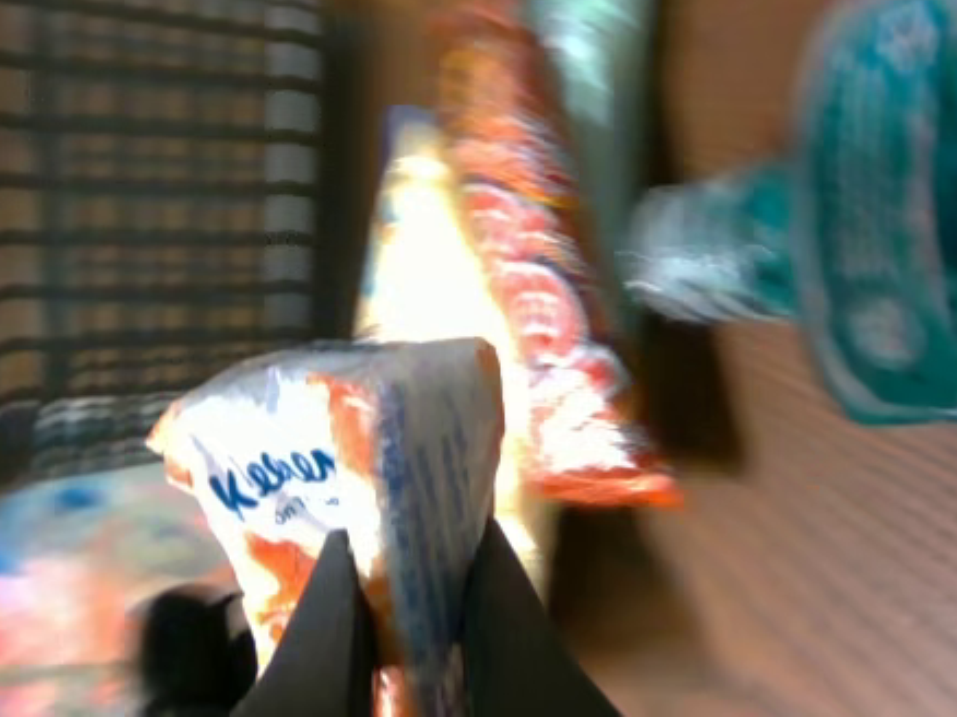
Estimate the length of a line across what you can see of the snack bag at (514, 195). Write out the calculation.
Actual size: about 15.8 cm
Edges: (459, 12), (607, 504)
Size in the image = sqrt((607 - 459)^2 + (504 - 12)^2) = 514 px
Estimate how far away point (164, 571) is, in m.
1.081
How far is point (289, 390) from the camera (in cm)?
9.1
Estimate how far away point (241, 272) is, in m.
0.505
